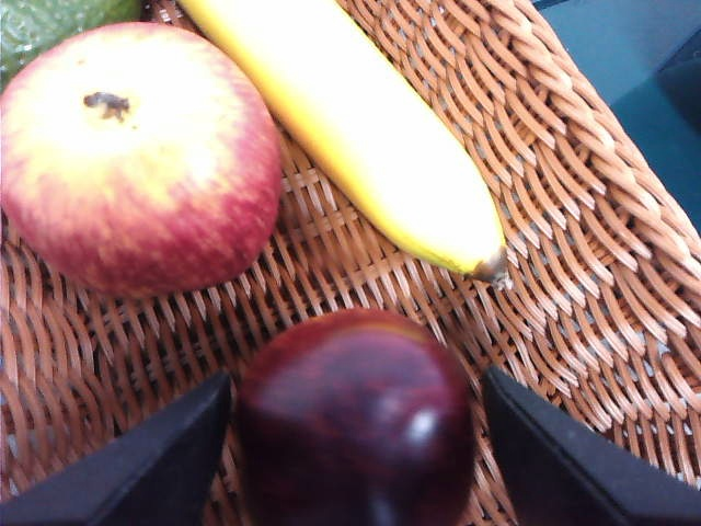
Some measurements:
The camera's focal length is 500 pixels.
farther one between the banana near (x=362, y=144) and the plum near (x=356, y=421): banana
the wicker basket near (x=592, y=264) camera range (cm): 14.1
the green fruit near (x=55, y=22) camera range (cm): 14.1
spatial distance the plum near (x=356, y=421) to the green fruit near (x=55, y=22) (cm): 13.8
